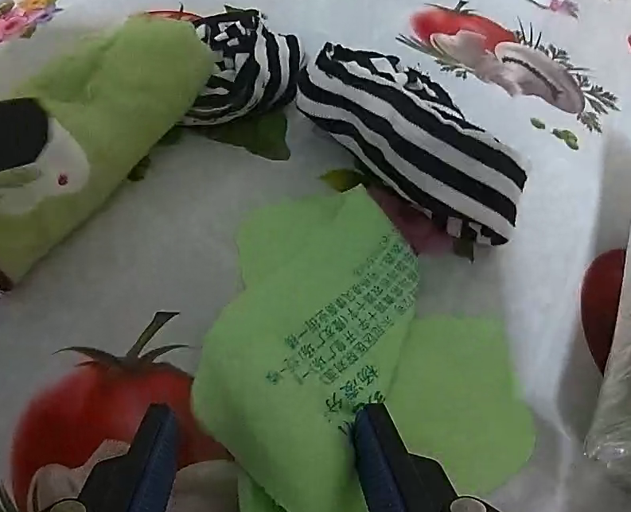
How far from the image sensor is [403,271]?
5.93 inches

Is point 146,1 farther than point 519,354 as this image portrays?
Yes

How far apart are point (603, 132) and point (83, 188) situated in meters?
0.232

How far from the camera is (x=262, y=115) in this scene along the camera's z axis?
18.6 cm

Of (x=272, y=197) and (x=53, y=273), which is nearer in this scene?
(x=53, y=273)

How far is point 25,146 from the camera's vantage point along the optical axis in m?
0.113

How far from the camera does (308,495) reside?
0.109 m

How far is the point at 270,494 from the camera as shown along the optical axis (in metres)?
0.109

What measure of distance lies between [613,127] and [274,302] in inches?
7.96

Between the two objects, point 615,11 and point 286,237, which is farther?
point 615,11

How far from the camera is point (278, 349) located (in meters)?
0.127

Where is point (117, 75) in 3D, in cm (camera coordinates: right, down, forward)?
(-6.5, -6.2, 14.8)

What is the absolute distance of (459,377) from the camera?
0.449 feet

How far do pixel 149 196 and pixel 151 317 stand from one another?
0.152 ft

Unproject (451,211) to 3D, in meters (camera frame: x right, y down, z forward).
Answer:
(0.041, -0.013, 0.142)

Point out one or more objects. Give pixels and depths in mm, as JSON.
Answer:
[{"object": "green towel", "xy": [91, 136], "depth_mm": 141}, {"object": "green cloth", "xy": [345, 366], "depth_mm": 129}]

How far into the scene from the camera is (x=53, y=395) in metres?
0.123
